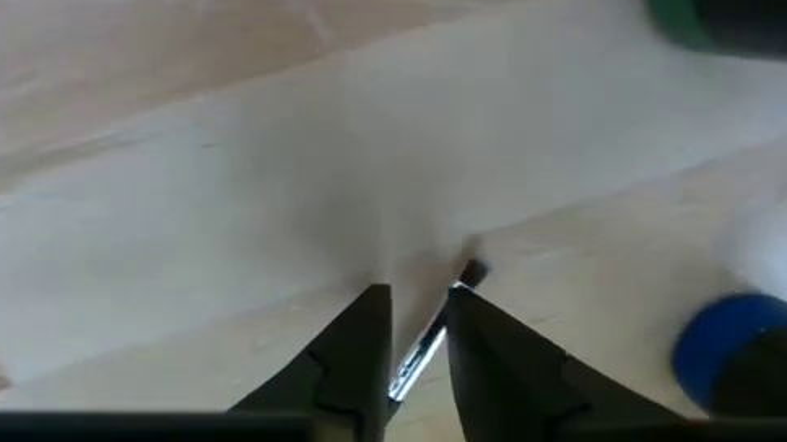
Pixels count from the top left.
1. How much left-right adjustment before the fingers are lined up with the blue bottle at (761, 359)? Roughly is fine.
Right by 7 centimetres.
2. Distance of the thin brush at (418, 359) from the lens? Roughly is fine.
Roughly 12 centimetres.
